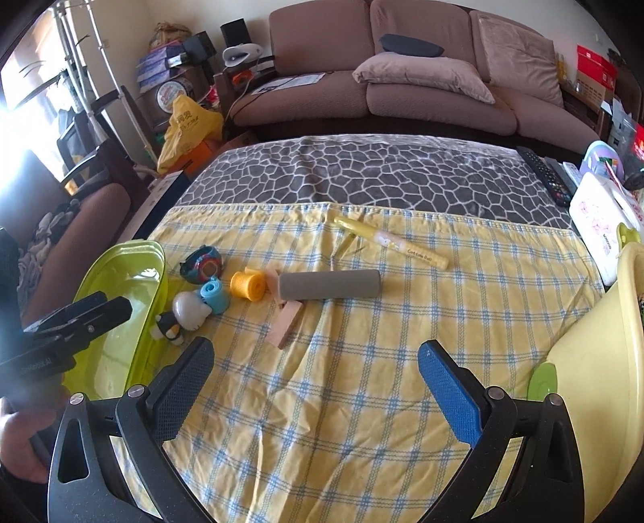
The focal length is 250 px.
**Where in the image do you see a grey patterned cloth, and how far from the camera (in m)? If something is missing from the image, reply 'unknown'.**
382,177, 0.37 metres

